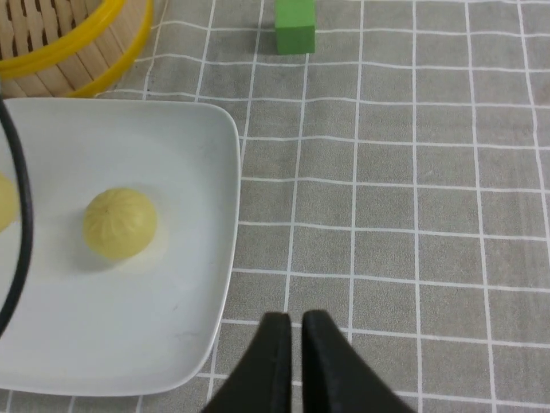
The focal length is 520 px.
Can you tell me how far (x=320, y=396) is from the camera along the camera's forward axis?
83 mm

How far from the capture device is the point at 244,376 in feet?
0.281

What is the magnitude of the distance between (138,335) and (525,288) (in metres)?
0.286

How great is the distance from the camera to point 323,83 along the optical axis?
473 millimetres

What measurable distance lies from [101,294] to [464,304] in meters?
0.271

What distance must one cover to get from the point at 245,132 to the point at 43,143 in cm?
17.6

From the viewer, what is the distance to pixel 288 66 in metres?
0.487

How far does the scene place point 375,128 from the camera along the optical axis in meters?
0.451

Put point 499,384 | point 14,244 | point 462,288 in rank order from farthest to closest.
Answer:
point 14,244
point 462,288
point 499,384

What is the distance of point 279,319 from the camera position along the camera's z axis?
0.109m

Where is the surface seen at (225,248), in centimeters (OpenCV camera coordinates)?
(-3.8, 3.2, 39.8)

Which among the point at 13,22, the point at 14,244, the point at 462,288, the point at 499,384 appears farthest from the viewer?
the point at 13,22

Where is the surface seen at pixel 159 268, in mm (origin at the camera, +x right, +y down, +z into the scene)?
(-90, 48, 403)

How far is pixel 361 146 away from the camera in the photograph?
17.46 inches

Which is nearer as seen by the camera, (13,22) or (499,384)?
(499,384)

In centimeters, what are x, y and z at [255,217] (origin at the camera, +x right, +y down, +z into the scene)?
(-1.6, 0.9, 42.3)

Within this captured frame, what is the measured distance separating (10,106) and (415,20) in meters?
0.377

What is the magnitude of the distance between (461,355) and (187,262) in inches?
8.33

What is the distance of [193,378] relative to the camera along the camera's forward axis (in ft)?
1.217

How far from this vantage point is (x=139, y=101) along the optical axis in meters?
0.454

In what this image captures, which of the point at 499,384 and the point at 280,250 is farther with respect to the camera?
the point at 280,250

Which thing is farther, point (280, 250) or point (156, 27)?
point (156, 27)

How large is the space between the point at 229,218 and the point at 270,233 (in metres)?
0.035
